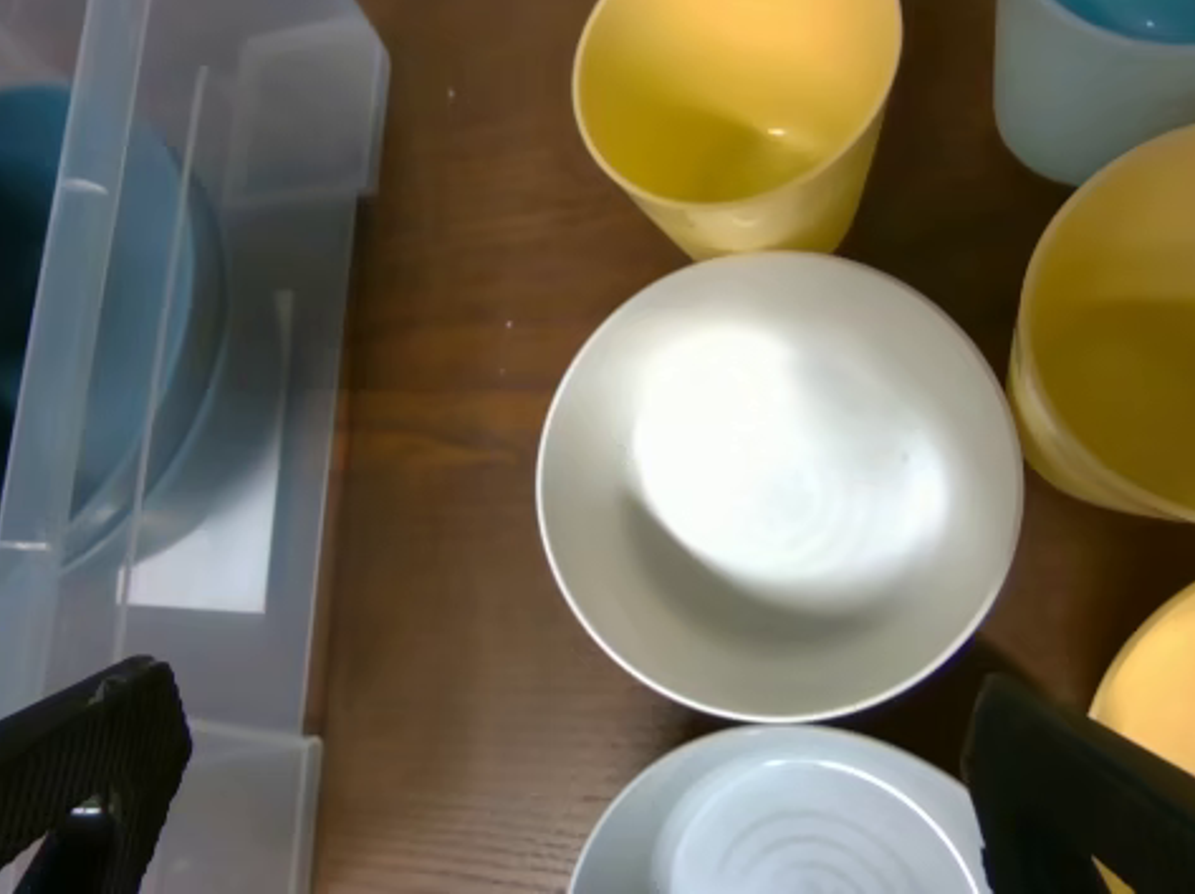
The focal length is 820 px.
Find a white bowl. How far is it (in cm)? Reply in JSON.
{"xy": [781, 453], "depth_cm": 24.8}
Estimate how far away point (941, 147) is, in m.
0.249
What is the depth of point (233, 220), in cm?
33.3
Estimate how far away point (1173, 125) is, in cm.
18.5
